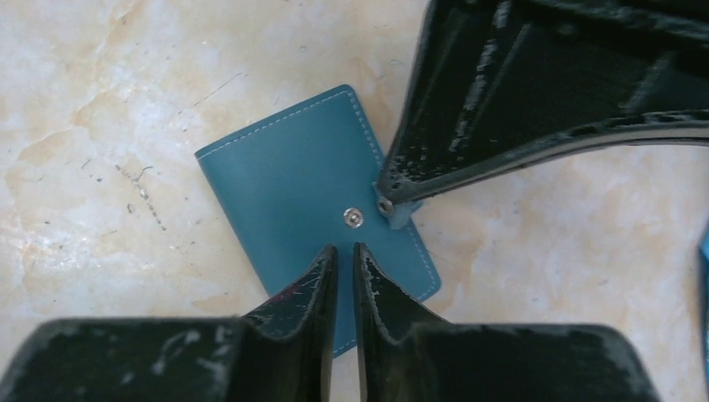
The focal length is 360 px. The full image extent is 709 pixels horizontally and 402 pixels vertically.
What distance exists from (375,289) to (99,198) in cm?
12.4

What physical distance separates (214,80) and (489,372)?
16.1 cm

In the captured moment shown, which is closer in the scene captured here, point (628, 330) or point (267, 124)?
point (267, 124)

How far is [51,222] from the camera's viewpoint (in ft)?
0.467

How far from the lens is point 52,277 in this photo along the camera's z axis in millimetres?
143

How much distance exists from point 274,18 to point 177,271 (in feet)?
0.396

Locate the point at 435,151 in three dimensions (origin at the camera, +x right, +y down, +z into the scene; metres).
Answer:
(0.028, -0.018, 0.127)

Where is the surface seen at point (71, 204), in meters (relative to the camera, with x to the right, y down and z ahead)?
(-0.114, 0.001, 0.144)

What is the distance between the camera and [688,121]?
76mm

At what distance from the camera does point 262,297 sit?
168 millimetres

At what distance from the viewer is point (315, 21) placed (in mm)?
169

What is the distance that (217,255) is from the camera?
162mm

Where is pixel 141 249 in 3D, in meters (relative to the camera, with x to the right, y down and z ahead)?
(-0.091, 0.020, 0.153)

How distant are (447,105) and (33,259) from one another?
0.169m

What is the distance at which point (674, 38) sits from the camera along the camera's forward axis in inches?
2.93

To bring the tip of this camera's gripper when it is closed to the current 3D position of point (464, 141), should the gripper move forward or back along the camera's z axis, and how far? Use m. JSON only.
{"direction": "back", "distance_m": 0.030}

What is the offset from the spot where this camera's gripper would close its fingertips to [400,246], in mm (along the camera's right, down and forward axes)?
(24, -2, 10)

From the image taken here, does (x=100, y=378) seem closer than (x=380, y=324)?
Yes

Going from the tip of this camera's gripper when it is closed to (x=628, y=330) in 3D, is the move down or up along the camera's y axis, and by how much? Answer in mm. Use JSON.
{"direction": "down", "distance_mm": 65}

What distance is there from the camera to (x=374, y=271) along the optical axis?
0.112 m

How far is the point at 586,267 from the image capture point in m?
0.227

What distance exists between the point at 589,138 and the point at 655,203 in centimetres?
21.1

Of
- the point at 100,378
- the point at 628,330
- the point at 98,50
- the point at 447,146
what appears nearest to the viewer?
the point at 100,378

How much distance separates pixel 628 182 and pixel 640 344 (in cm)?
11.3

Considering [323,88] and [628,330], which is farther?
[628,330]

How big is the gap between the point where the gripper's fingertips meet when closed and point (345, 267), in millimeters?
9

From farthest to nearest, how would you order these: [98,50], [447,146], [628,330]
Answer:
[628,330] > [98,50] > [447,146]
